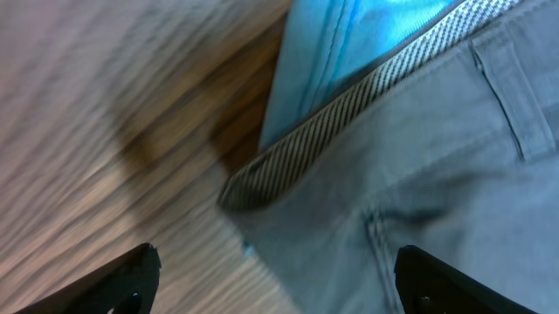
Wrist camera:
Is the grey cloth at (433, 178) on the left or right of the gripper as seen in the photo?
right
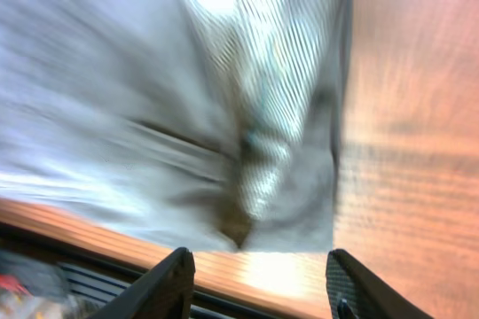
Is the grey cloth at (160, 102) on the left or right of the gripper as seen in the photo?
left
